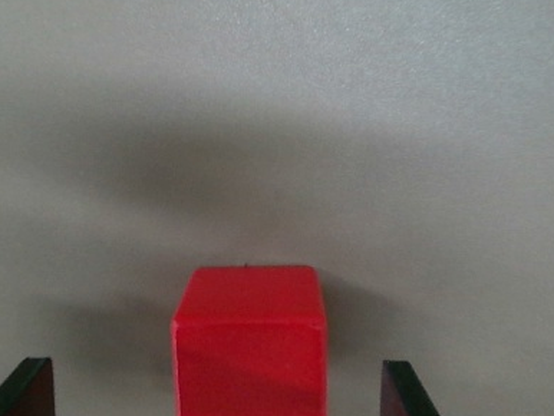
Measured from the fingertips, the red block seen at (x=247, y=329) is 0.02 m away.
